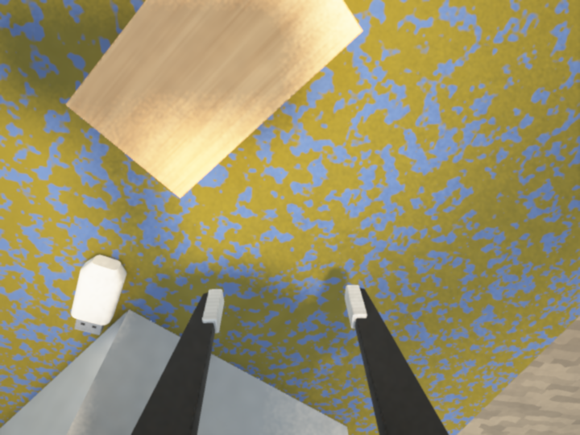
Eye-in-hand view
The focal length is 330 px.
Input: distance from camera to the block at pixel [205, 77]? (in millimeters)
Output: about 85 mm
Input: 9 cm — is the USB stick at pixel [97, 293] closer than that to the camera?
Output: no
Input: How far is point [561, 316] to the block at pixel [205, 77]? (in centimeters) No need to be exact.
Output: about 22 cm
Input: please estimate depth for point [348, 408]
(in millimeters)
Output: about 224 mm
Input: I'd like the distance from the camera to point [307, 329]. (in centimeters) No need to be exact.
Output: about 18 cm
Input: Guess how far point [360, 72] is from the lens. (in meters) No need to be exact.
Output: about 0.11 m
